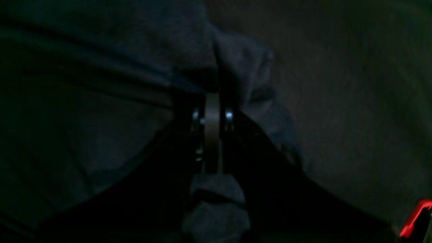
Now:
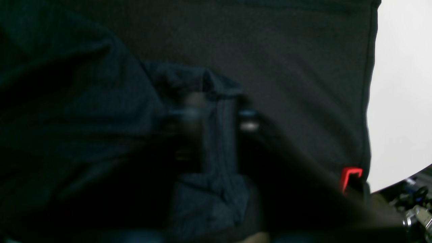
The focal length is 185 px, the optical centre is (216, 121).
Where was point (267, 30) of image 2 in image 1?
[391, 27]
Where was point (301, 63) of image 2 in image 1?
[423, 77]
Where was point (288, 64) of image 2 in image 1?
[404, 78]
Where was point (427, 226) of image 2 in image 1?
out of view
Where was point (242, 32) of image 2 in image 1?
[356, 29]
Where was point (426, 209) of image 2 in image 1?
out of view
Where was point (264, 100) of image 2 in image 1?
[357, 122]
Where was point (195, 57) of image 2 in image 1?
[283, 62]
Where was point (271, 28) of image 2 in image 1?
[398, 23]
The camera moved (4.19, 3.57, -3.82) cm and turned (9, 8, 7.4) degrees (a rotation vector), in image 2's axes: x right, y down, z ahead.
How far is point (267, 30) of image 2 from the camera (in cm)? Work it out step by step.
Match in image 1: (391, 27)
Lens distortion: small
Without the rotation = (391, 27) rotated by (-9, -8, -7.4) degrees = (329, 52)
Parallax in x = 329 − 267 = 62 px
Pixels from centre = 329 − 216 = 113 px
Depth = (focal length × move right − pixels from centre × move ahead) / parallax = (185 × 4.19 − 113 × (-3.82)) / 62 = (775.15 − (-431.66)) / 62 = 1206.81 / 62 = 19.5 cm
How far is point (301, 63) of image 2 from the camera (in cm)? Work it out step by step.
Match in image 1: (423, 77)
Lens distortion: too large to triangulate
Estimated depth ≈ 21.0 cm
